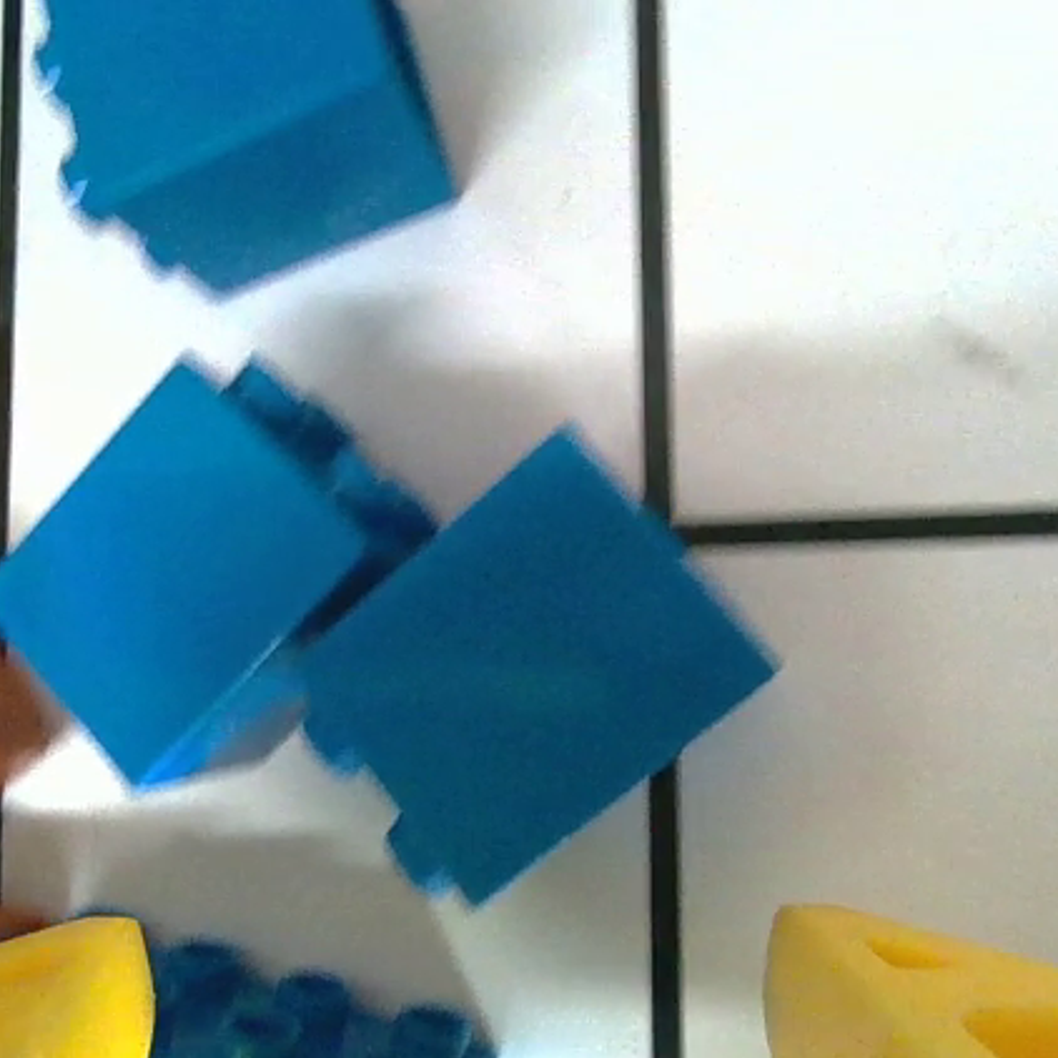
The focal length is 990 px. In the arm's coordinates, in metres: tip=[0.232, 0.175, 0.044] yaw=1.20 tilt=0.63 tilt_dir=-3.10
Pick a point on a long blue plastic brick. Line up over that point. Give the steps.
Long blue plastic brick: pixel (226, 522)
Going straight down, the gripper lands at: (529, 898)
Gap right in the image ~ -0.025 m
Gap up in the image ~ 0.045 m
Image right, in the arm's axes = (cos(yaw), sin(yaw)) = (cos(1.20), sin(1.20)) = (0.362, 0.932)
Image up, in the arm's axes = (-sin(yaw), cos(yaw)) = (-0.932, 0.362)
Move = gap right * image right + gap up * image up = -0.025 * (0.362, 0.932) + 0.045 * (-0.932, 0.362) = (-0.051, -0.007) m
New position = tip + move = (0.232, 0.175) + (-0.051, -0.007) = (0.181, 0.168) m
Length of the move = sqrt((-0.051)**2 + (-0.007)**2) = 0.051 m
Already lined up (within 0.02 m)? 0.051 >= 0.02, so no
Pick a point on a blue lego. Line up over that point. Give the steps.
Blue lego: pixel (256, 126)
Going straight down, the gripper lands at: (529, 898)
Gap right in the image ~ -0.021 m
Gap up in the image ~ 0.090 m
Image right, in the arm's axes = (cos(yaw), sin(yaw)) = (cos(1.20), sin(1.20)) = (0.362, 0.932)
Image up, in the arm's axes = (-sin(yaw), cos(yaw)) = (-0.932, 0.362)
Move = gap right * image right + gap up * image up = -0.021 * (0.362, 0.932) + 0.090 * (-0.932, 0.362) = (-0.091, 0.013) m
New position = tip + move = (0.232, 0.175) + (-0.091, 0.013) = (0.141, 0.188) m
Length of the move = sqrt((-0.091)**2 + 0.013**2) = 0.092 m
Already lined up (within 0.02 m)? 0.092 >= 0.02, so no
